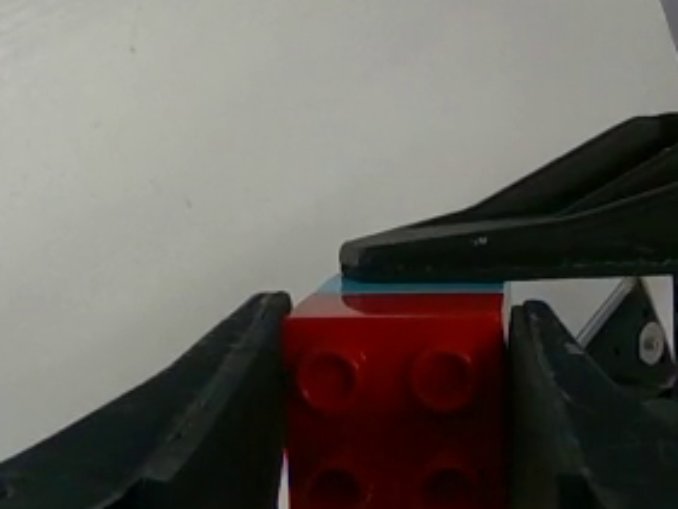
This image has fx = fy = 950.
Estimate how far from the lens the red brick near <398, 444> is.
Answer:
About 5.4 in.
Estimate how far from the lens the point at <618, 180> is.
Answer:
About 6.7 in.
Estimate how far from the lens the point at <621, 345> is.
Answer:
About 24.0 in.
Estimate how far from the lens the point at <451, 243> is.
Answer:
About 6.2 in.
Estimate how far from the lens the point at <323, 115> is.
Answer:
About 18.1 in.
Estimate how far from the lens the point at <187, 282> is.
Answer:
About 16.4 in.
